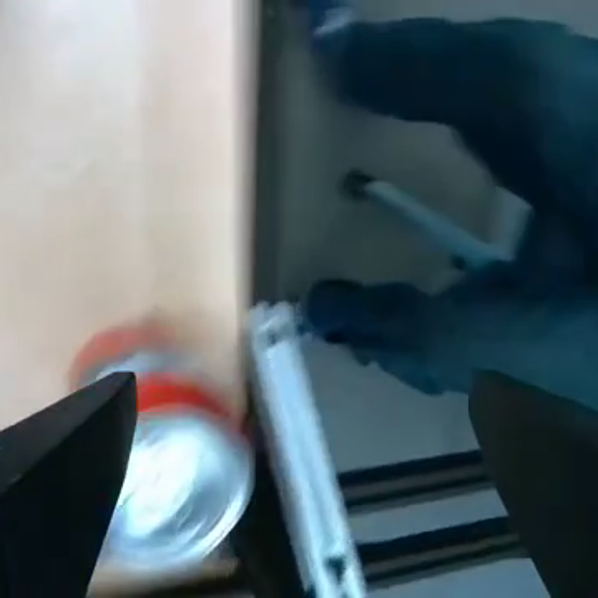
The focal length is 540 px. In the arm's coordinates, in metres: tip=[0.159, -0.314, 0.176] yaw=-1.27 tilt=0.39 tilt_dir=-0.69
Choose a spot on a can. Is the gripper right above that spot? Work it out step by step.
Can: at (186, 484)
Where the gripper would land: (164, 291)
Offset right in the image ≈ -0.011 m, after correcting for the viewing angle (in raw pixels, the point is right of the landing spot)
Offset up in the image ≈ -0.055 m
Image right, in the arm's axes = (cos(yaw), sin(yaw)) = (cos(-1.27), sin(-1.27)) = (0.296, -0.955)
Image up, in the arm's axes = (-sin(yaw), cos(yaw)) = (0.955, 0.296)
Move = offset right * image right + offset up * image up = -0.011 * (0.296, -0.955) + (-0.055) * (0.955, 0.296) = (-0.056, -0.006) m
New position = tip + move = (0.159, -0.314) + (-0.056, -0.006) = (0.103, -0.320) m
Length of the move = sqrt((-0.056)^2 + (-0.006)^2) = 0.056 m
Lined up (within 0.02 m)? 0.056 >= 0.02, so no
